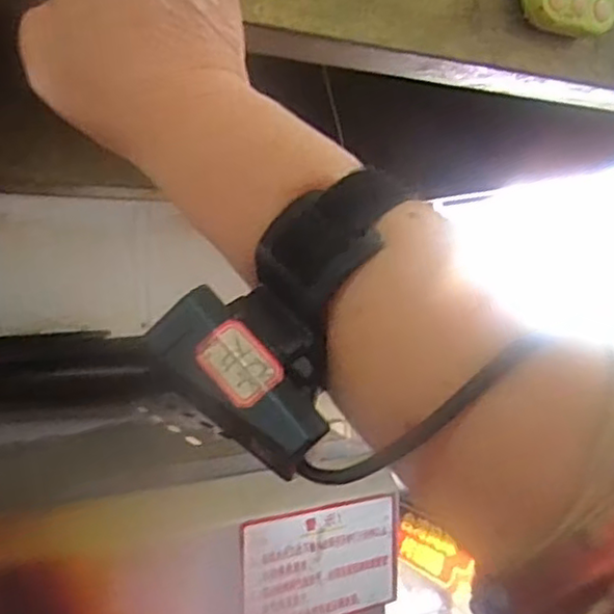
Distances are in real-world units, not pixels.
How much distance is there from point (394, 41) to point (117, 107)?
0.696ft

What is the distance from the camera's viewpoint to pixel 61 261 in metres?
1.261

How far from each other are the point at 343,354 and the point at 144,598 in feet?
1.036

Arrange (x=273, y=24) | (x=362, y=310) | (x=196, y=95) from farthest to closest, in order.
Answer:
(x=273, y=24), (x=196, y=95), (x=362, y=310)

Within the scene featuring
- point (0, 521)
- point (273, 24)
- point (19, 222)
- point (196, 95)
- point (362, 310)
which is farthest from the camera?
point (19, 222)

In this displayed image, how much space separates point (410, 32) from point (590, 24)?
133 millimetres

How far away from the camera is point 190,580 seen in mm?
479

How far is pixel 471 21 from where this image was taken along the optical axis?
44.1cm

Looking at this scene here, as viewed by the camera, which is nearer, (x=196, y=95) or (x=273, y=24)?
(x=196, y=95)

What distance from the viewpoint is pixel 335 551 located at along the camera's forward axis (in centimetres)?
52.0

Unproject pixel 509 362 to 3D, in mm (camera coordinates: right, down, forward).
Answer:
(58, 16, 201)

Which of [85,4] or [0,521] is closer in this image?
[85,4]

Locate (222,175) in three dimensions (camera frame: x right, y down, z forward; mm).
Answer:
(-30, -47, 248)

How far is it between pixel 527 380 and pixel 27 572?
0.350m

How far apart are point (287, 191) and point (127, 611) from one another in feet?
1.113

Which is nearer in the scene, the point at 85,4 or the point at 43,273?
the point at 85,4

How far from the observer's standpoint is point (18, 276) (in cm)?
125.4

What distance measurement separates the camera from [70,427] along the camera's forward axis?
60.3 cm

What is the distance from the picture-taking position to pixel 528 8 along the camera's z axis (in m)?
0.451

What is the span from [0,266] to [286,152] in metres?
1.133

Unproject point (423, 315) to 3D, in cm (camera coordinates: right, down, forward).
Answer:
(3.6, 0.3, 21.7)

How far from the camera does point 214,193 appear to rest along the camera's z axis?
251mm

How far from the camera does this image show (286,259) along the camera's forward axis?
0.236 metres
